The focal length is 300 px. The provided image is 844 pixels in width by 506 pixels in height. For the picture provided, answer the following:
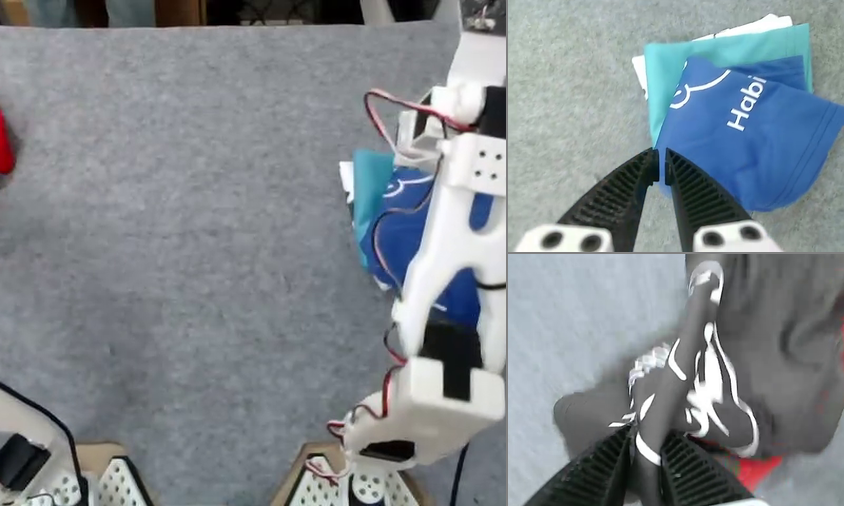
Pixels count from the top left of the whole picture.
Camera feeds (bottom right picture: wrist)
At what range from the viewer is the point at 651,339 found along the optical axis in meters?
0.263

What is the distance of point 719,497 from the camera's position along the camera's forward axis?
0.288ft

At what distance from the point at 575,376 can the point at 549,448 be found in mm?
69

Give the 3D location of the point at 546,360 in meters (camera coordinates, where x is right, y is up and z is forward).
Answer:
(-0.117, 0.018, 0.263)

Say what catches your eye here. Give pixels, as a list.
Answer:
- dark grey shirt (752, 347)

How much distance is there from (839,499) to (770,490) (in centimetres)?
6.1

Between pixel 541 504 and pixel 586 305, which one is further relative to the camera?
pixel 586 305

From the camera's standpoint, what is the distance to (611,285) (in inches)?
10.29

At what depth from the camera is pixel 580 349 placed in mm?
263

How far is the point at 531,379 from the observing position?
0.263m

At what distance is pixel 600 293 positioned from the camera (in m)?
0.261

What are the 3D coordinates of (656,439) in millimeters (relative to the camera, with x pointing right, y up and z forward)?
(-8, -23, 116)

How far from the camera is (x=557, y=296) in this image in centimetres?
26.1

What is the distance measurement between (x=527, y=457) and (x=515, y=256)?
18.2 centimetres

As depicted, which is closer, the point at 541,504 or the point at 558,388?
the point at 541,504

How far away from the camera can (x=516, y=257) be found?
0.846 feet

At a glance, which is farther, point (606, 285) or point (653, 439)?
point (606, 285)

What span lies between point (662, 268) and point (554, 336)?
0.378 ft
